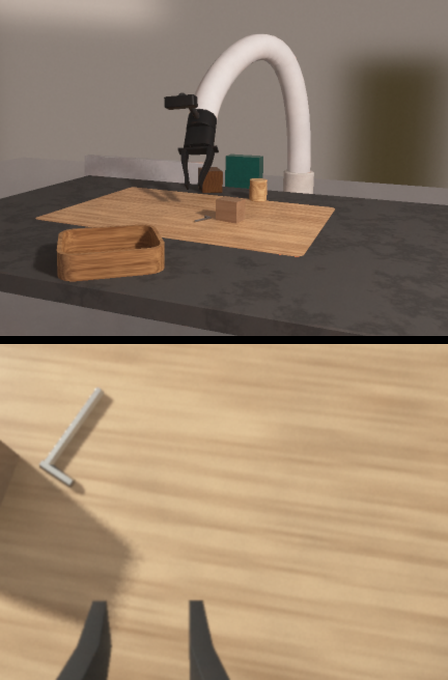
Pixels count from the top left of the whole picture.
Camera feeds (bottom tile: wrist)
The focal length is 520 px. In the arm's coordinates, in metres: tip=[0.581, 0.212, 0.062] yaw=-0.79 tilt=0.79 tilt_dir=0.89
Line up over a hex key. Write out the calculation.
Hex key: pixel (67, 438)
Where the gripper would land, going straight down: (168, 625)
Offset right in the picture ≈ -0.043 m
Offset up in the picture ≈ 0.078 m
Picture right, in the arm's axes = (cos(yaw), sin(yaw)) = (cos(-0.79), sin(-0.79)) = (0.704, -0.710)
Picture up, in the arm's axes = (-sin(yaw), cos(yaw)) = (0.710, 0.704)
Move = offset right * picture right + offset up * picture up = -0.043 * (0.704, -0.710) + 0.078 * (0.710, 0.704) = (0.025, 0.085) m
New position = tip + move = (0.581, 0.212) + (0.025, 0.085) = (0.606, 0.297) m
Length of the move = sqrt(0.025^2 + 0.085^2) = 0.089 m
Already lined up (within 0.02 m)? 0.089 >= 0.02, so no
